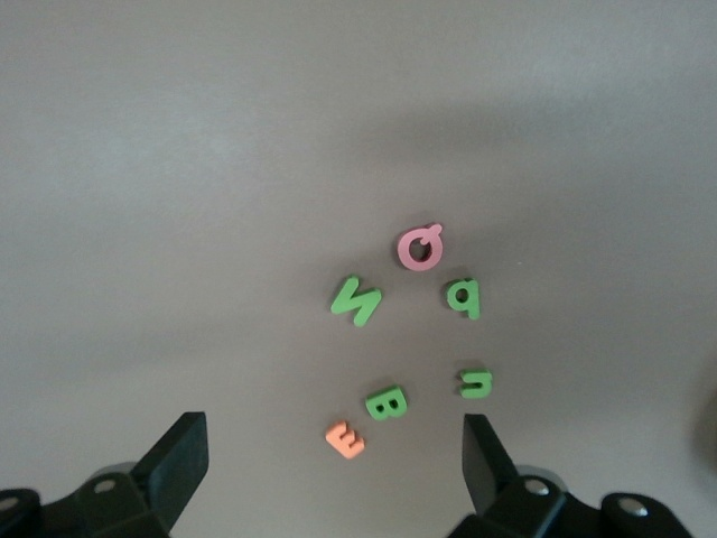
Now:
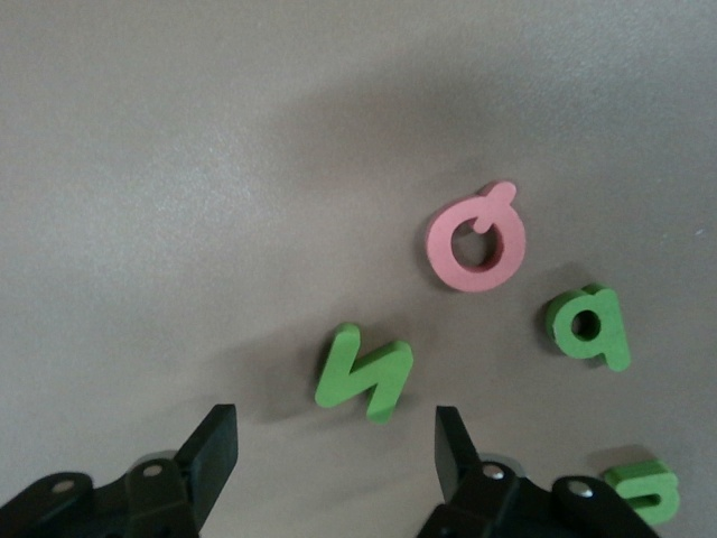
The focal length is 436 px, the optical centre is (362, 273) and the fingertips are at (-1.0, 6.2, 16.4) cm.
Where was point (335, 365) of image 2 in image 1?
[343, 293]
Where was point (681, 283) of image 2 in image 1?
[509, 284]
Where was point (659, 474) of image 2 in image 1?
[483, 373]
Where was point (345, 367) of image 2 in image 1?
[348, 295]
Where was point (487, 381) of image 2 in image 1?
[413, 316]
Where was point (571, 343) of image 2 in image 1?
[454, 303]
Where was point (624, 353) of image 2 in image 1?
[477, 311]
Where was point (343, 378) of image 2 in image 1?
[346, 300]
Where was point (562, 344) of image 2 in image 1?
[450, 302]
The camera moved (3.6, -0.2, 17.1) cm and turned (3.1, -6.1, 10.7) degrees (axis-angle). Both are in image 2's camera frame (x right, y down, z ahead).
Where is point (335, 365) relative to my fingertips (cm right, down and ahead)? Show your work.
Match in image 1: (343, 293)
Lens distortion: small
Corrected for the turn = (343, 293) rotated by (-3.1, 6.1, -10.7) degrees = (396, 316)
Shift in x = 396 - 335 = 61 px
Pixels from centre = 396 - 362 = 34 px
Depth = (focal length * move right - pixels from centre * move ahead) / shift = (436 * 3.6 - 34 * 17.1) / 61 = (1569.6 - 581.4) / 61 = 988.2 / 61 = 16.2 cm
Right of the camera = (x - centre x) * depth / focal length = (335 - 362) * 16.2 / 436 = -1.0 cm
Down from the camera = (y - centre y) * depth / focal length = (365 - 273) * 16.2 / 436 = 3.4 cm
Offset = (right, down, depth) - fingertips = (-1.0, 3.4, 16.2) - (-1.0, 6.2, 16.4) = (0.0, -2.8, -0.2) cm
If I closed now, would that point be between the fingertips? no
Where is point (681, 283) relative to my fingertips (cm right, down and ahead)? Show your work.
Match in image 1: (509, 284)
Lens distortion: small
Corrected for the turn = (509, 284) rotated by (-3.1, 6.1, -10.7) degrees = (564, 275)
Shift in x = 564 - 681 = -117 px
Pixels from centre = 564 - 362 = 202 px
Depth = (focal length * move right - pixels from centre * move ahead) / shift = (436 * 3.6 - 202 * 17.1) / (-117) = (1569.6 - 3454.2) / (-117) = -1884.6 / (-117) = 16.1 cm
Right of the camera: about 12.0 cm
Down from the camera: about 0.3 cm
Offset = (right, down, depth) - fingertips = (12.0, 0.3, 16.1) - (-1.0, 6.2, 16.4) = (13.0, -5.9, -0.3) cm
If I closed now, would that point be between the fingertips? no
